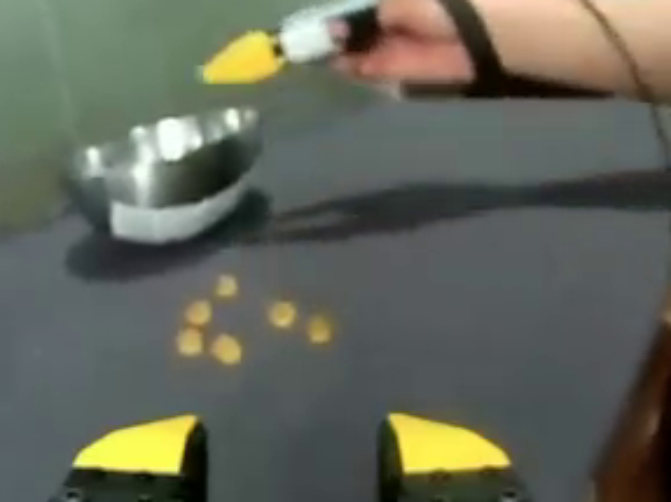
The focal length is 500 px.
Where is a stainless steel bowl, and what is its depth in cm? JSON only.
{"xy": [167, 173], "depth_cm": 37.2}
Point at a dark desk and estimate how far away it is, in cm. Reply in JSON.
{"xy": [466, 295], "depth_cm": 26.9}
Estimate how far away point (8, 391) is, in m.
0.258
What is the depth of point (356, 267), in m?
0.332
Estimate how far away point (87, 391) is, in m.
0.251
